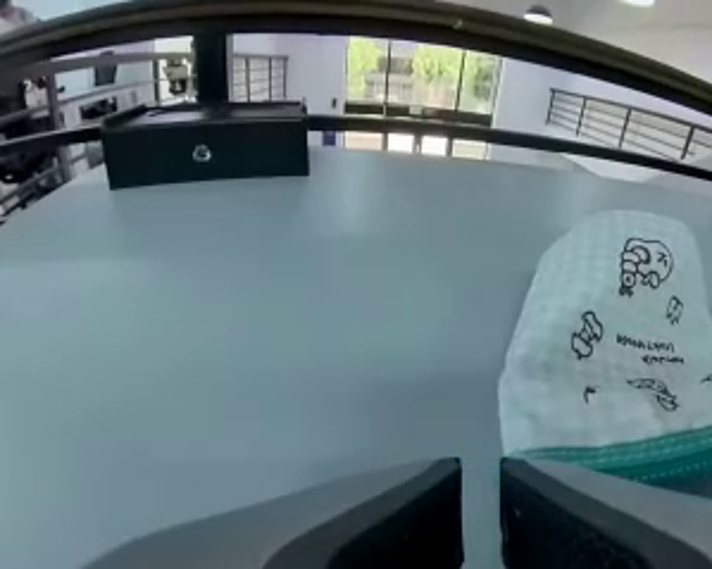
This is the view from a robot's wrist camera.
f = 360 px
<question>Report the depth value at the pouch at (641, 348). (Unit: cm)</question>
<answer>Depth: 14.8 cm.</answer>
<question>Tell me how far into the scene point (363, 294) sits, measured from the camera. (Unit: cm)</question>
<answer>24.8 cm or so.</answer>
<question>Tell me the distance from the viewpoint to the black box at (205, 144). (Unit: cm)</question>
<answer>About 41.7 cm.</answer>
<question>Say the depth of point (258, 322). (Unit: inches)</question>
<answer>Roughly 9.0 in from the viewpoint.</answer>
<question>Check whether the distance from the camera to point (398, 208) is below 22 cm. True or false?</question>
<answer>false</answer>
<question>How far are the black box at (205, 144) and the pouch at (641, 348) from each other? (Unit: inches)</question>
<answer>Estimated: 18.3 in.</answer>
